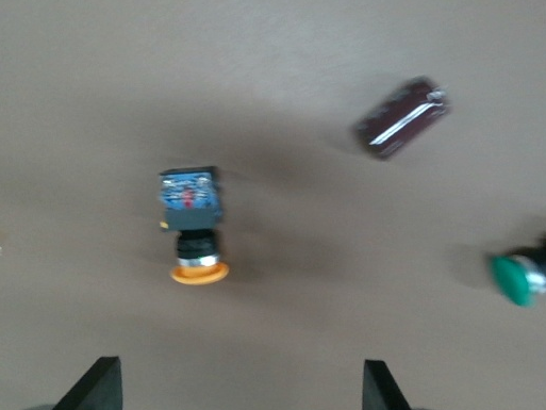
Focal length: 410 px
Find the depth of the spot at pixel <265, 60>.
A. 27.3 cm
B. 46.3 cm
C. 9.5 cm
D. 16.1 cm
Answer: A
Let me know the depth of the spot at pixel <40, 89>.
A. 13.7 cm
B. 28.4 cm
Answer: B
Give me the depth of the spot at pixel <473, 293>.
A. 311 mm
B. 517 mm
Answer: A
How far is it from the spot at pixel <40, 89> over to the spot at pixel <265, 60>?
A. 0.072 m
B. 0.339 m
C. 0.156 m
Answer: C
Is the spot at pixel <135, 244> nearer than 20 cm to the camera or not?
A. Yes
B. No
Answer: B
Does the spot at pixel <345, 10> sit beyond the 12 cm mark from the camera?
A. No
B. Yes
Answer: B
